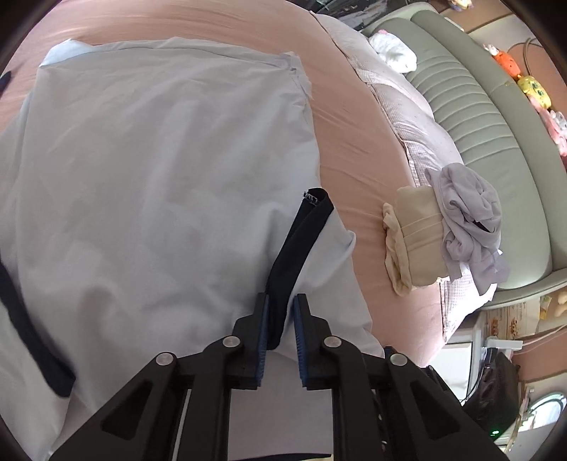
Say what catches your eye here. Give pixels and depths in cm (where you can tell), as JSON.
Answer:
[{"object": "light blue shirt", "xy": [160, 177], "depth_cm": 12.4}, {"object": "green padded headboard", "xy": [478, 124]}, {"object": "navy sleeve cuff", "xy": [305, 227], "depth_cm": 13.3}]

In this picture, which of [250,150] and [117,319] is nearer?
[117,319]

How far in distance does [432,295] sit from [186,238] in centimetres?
37.1

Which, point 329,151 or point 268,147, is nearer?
point 268,147

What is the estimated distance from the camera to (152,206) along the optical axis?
11.7cm

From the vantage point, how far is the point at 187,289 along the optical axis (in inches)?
4.60

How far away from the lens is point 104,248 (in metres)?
0.10

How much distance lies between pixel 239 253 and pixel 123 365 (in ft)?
0.34

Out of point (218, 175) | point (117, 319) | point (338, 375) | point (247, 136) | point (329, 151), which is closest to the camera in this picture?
point (338, 375)

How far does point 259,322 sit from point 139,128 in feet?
0.52

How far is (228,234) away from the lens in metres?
0.14

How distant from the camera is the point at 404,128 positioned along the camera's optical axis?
0.43 m

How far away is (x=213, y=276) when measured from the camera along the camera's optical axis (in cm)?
12.8

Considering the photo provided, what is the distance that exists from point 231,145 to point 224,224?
0.07m

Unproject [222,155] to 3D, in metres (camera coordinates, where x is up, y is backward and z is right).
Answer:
(0.067, -0.155, -0.047)

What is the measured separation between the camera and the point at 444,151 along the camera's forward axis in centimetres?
48.2

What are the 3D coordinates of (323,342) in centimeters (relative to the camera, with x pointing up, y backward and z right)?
(-3.9, -7.8, 1.6)

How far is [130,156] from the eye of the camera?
11.5 cm
